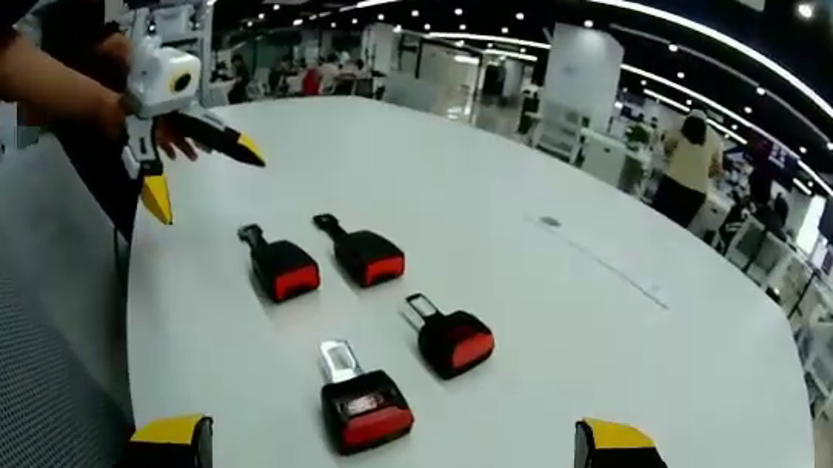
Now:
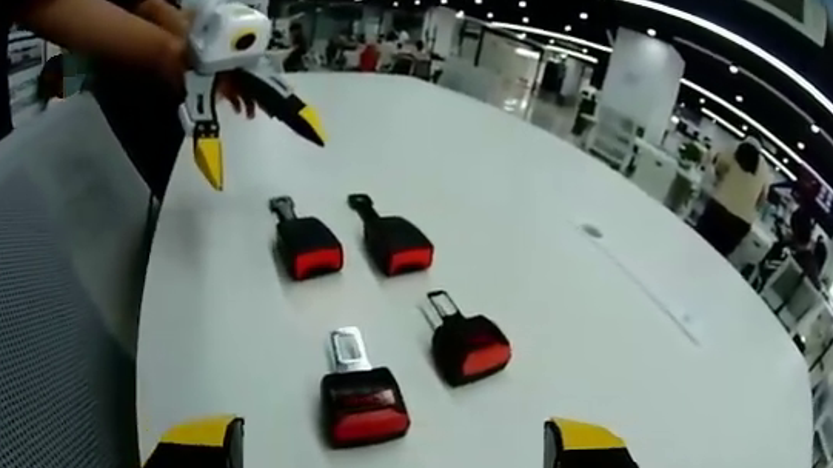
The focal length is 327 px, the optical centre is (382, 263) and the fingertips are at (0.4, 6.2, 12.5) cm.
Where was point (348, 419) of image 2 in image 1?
[354, 423]
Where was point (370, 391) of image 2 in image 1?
[370, 395]
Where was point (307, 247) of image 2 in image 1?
[284, 268]
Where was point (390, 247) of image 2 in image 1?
[362, 259]
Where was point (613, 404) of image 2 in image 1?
[600, 374]
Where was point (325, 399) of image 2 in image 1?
[328, 408]
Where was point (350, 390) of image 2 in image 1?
[351, 396]
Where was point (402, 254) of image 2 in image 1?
[376, 265]
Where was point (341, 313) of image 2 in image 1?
[325, 327]
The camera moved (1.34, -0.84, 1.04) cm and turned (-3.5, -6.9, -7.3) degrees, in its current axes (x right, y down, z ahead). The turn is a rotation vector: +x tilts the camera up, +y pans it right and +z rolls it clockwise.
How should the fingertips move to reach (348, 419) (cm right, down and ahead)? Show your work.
In image 1: (354, 423)
Lens distortion: small
With the camera's turn undone = (354, 423) rotated by (3.5, 6.9, 7.3) degrees = (375, 396)
Disparity in x = 375 - 348 = 27 px
Pixels from centre = 375 - 382 = -7 px
Depth = (focal length * move right - pixels from centre * move ahead) / disparity = (327 * 1.34 - (-7) * 1.04) / 27 = (438.18 - (-7.28)) / 27 = 445.46 / 27 = 16.5 cm
Right of the camera: about -1.8 cm
Down from the camera: about 8.6 cm
Offset = (right, down, depth) - fingertips = (-1.8, 8.6, 16.5) - (0.4, 6.2, 12.5) = (-2.2, 2.4, 4.0) cm
If I closed now, would that point be between the fingertips? no
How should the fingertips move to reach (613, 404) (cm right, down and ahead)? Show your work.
In image 1: (600, 374)
Lens distortion: too large to triangulate
Estimated depth: about 21.7 cm
Right of the camera: about 20.6 cm
Down from the camera: about 12.6 cm
Offset = (right, down, depth) - fingertips = (20.6, 12.6, 21.7) - (0.4, 6.2, 12.5) = (20.2, 6.4, 9.2) cm
If I closed now, would that point be between the fingertips? no
